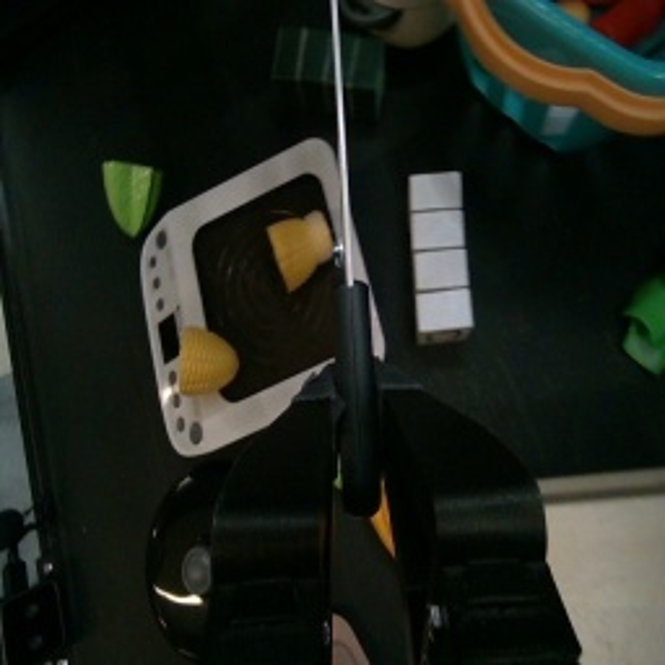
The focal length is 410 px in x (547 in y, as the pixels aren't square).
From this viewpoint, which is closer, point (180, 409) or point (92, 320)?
point (180, 409)

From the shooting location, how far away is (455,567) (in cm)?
7.2

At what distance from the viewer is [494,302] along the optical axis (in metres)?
0.312

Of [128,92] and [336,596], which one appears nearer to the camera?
[336,596]

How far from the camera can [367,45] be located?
0.319 m

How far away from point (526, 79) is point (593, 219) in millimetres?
144

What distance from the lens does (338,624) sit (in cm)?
28.6

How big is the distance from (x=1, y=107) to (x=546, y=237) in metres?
0.518

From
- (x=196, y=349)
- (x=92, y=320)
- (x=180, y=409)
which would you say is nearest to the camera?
(x=196, y=349)

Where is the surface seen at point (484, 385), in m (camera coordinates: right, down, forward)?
(0.112, 0.031, 0.305)

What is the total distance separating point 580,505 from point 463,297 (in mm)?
124

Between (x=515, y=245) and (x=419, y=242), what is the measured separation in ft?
0.276

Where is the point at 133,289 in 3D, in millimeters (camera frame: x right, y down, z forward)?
(-175, -27, 354)

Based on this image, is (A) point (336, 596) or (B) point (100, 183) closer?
(A) point (336, 596)

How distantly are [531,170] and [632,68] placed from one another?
0.414ft

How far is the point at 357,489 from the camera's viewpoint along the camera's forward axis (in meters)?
0.113

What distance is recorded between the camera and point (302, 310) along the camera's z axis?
30.1 centimetres

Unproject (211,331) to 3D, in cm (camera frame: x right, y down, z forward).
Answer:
(-9.3, 0.0, 30.9)

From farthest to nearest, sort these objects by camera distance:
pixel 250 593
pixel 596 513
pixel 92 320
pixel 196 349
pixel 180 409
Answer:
pixel 92 320 > pixel 180 409 > pixel 196 349 > pixel 596 513 > pixel 250 593

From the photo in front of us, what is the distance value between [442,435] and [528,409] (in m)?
0.240

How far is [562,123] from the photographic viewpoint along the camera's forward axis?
0.284 m

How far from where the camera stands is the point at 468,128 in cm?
33.4

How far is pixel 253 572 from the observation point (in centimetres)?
7.1
